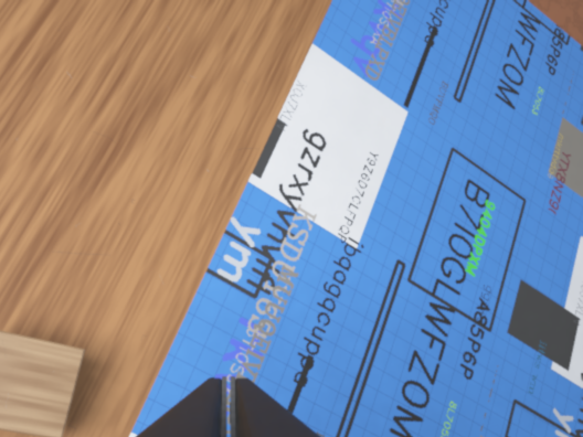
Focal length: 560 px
(1) Tool tip moves 20 centimeters along its heading. Still short of the cube afterwards?
A) No
B) Yes
Solution: A)
(2) Please say distance from gripper finger tip until the spot at (542, 408).
A) 21.2 centimeters
B) 36.4 centimeters
Solution: B)
(3) How much does the wrist need to advance for the fingertips to be even with the spot at (35, 267)?
A) 16.9 centimeters
B) 9.9 centimeters
Solution: A)
